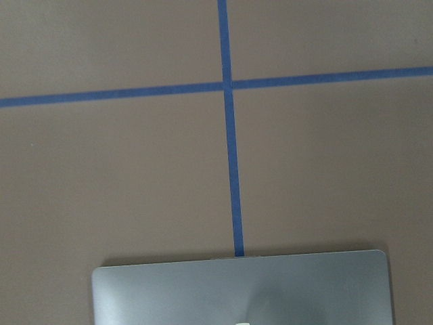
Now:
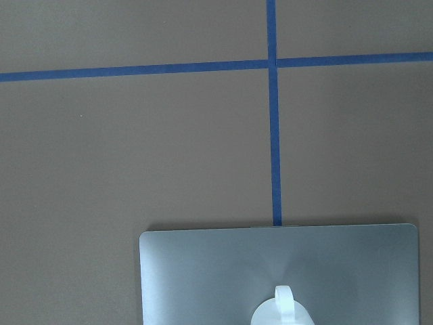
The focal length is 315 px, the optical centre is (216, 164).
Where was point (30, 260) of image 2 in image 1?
out of view
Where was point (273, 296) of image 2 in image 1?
out of view
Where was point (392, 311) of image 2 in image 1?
out of view
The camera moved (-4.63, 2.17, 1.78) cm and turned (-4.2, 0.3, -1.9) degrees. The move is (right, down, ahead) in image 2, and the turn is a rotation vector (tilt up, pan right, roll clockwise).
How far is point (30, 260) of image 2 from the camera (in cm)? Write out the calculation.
Same point in image 1: out of view, so can't triangulate
Depth ~ 36.9 cm
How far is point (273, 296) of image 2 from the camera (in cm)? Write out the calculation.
Same point in image 1: out of view, so can't triangulate
Depth ~ 34.5 cm
